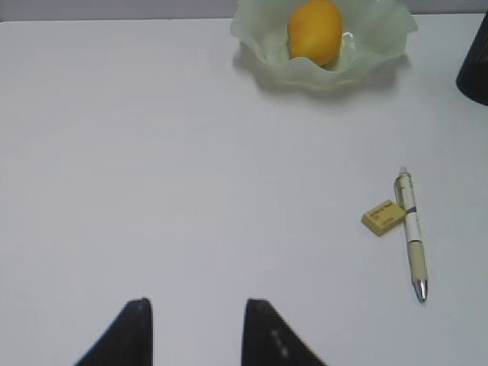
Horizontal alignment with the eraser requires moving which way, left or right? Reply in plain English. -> Right for the eraser.
